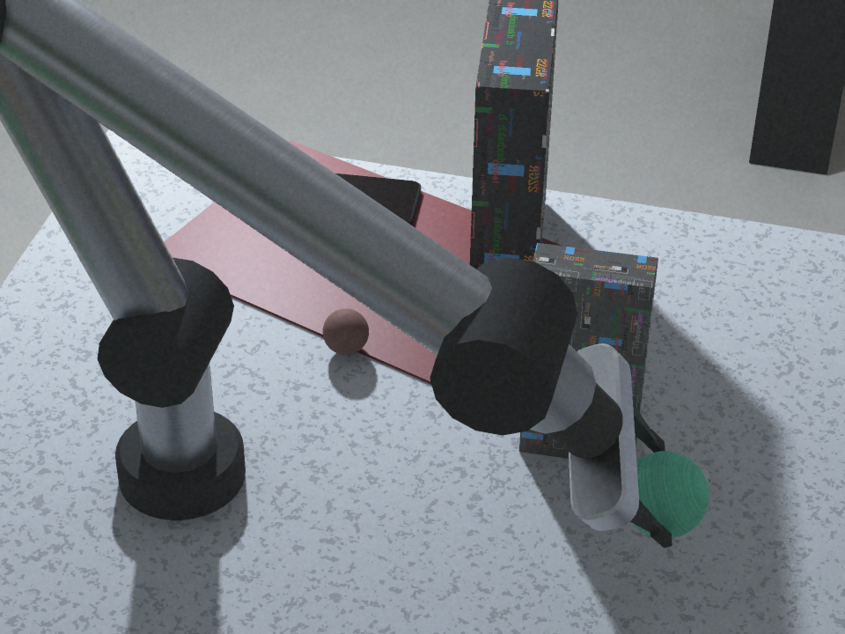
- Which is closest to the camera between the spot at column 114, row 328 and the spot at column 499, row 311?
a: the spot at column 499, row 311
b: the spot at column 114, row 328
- a: the spot at column 499, row 311
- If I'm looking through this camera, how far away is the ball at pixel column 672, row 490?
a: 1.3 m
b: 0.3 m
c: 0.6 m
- a: 1.3 m
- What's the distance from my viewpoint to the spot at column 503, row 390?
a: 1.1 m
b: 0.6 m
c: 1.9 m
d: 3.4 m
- a: 1.1 m
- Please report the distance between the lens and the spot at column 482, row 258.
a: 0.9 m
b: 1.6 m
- b: 1.6 m
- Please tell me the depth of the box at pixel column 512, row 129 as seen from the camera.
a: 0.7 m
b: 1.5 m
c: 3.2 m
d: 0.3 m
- b: 1.5 m
